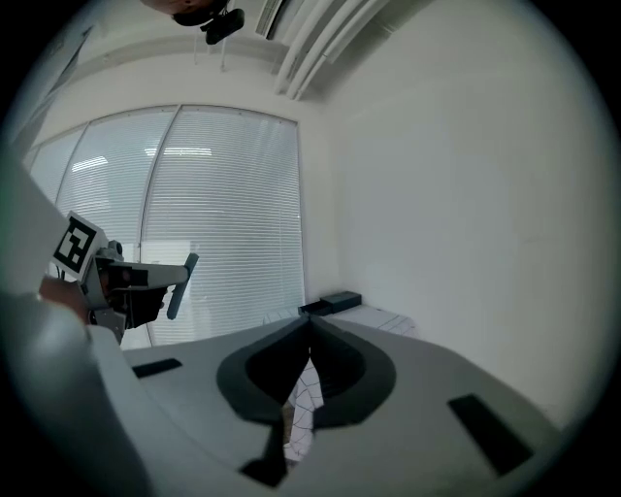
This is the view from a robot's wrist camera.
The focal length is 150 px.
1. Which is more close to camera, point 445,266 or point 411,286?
Point 445,266.
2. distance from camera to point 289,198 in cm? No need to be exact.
97 centimeters.
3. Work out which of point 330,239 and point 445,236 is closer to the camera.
Point 445,236.
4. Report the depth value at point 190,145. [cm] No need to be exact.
70 centimeters.
